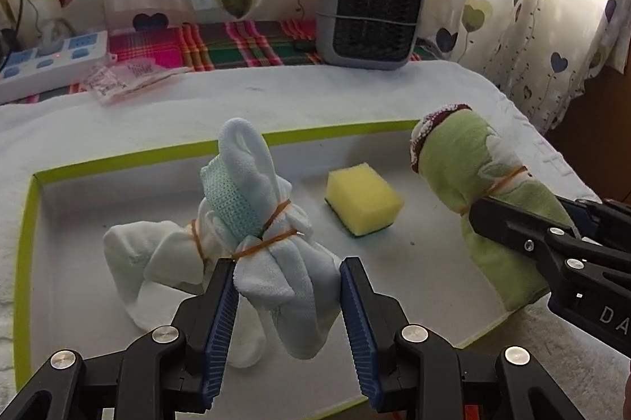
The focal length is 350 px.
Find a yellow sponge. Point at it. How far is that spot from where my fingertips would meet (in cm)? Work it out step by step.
Where the fingertips would meet: pixel (286, 268), depth ≈ 13.1 cm
Yellow sponge: pixel (361, 201), depth ≈ 18.2 cm
Forward = object depth - fingertip depth = 18.2 - 13.1 = 5.1 cm
Right of the fingertips ≈ 4.0 cm
Down from the fingertips ≈ -2.2 cm
Distance = sqrt(forward^2 + right^2 + down^2) = sqrt(5.1^2 + 4.0^2 + (-2.2)^2) = 6.8 cm
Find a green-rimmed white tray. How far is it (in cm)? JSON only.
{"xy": [24, 246], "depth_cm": 13.1}
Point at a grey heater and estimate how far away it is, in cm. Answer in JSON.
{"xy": [369, 11], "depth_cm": 32.9}
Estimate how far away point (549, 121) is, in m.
0.71
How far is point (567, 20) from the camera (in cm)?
53.9
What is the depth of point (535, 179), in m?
0.14
